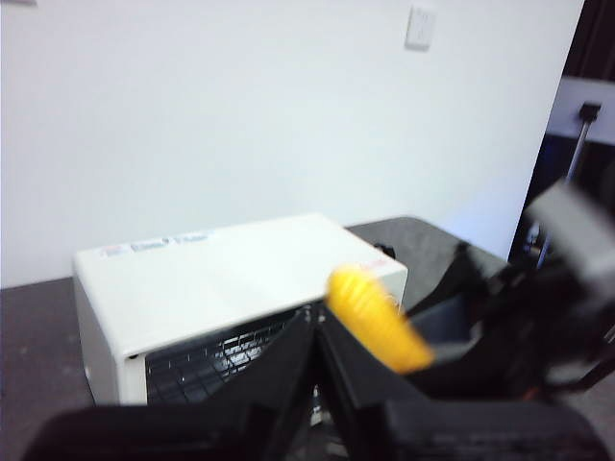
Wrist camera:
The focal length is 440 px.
Hey, is the hand aimed at the corn located at [378, 319] to within about 1.2 inches? (yes/no) -> No
From the fingertips, how far forward (along the gripper axis) is the corn located at [378, 319]? -> Around 4.7 inches to go.
